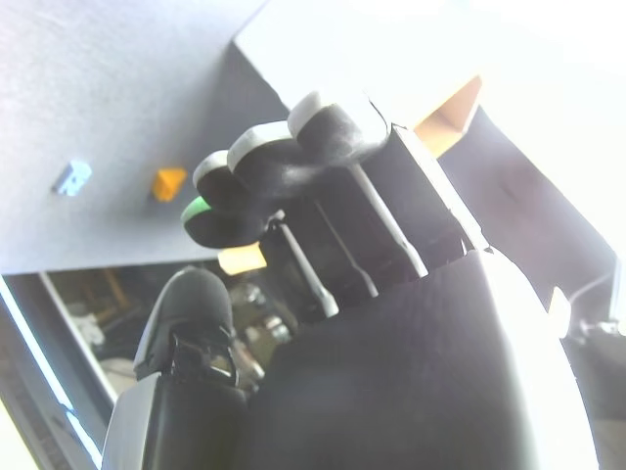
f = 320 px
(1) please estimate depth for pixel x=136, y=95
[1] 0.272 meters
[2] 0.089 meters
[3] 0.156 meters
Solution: 1
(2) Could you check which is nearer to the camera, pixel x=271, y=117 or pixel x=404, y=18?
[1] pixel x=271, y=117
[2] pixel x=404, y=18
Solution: 2
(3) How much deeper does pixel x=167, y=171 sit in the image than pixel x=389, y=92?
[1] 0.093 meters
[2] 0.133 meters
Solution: 2
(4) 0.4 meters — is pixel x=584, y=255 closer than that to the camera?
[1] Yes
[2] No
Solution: 2
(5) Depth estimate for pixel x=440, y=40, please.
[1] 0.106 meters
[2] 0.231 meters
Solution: 2
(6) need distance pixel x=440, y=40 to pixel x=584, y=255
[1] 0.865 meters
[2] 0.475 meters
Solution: 2
